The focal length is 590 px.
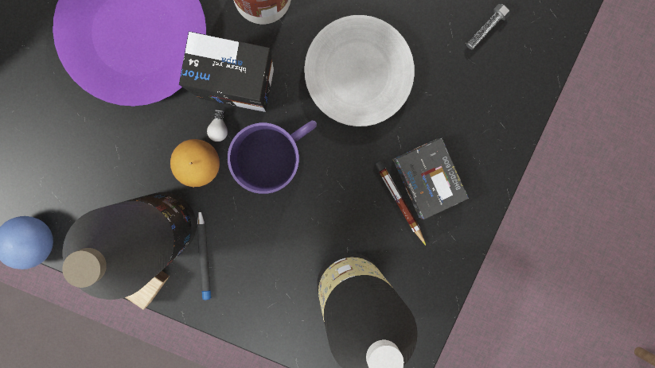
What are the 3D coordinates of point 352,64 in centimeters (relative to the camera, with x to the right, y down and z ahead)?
(3.3, -16.0, 79.2)

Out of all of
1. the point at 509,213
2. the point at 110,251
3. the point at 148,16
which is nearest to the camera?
the point at 110,251

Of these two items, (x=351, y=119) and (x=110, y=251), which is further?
(x=351, y=119)

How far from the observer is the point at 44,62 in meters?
0.770

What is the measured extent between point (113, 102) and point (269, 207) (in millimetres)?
240

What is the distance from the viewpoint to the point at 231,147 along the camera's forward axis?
0.692 m

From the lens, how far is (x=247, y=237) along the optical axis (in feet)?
2.618

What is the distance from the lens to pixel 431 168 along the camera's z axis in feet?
2.556

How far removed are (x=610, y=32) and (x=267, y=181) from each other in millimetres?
1280

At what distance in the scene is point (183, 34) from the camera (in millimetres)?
772

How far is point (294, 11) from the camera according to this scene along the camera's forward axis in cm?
78.8

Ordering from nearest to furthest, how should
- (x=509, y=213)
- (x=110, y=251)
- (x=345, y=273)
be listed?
(x=110, y=251) < (x=345, y=273) < (x=509, y=213)

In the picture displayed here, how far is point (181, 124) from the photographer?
0.785 metres

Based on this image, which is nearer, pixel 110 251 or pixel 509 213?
pixel 110 251

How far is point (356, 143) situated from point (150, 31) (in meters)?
0.307

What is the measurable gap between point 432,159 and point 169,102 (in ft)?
1.164

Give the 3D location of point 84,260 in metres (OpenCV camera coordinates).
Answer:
(-0.196, 0.062, 0.480)

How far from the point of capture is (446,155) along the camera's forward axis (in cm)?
78.0

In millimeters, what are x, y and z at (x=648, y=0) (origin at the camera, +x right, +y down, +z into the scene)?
(893, -512, 1640)

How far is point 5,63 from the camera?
2.518 feet

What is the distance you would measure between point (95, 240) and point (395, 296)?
281 mm

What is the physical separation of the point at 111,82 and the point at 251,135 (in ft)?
0.625

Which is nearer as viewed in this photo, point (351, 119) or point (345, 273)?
point (345, 273)
